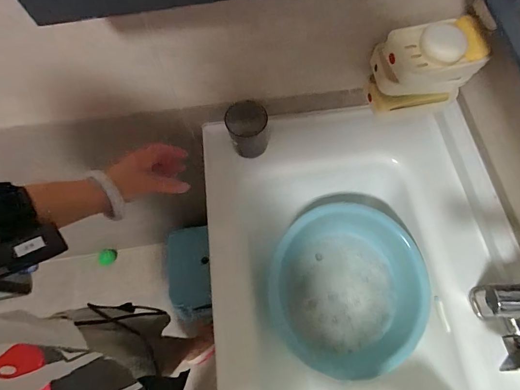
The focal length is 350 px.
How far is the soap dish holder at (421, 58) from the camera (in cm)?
54.9
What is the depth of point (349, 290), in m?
0.579
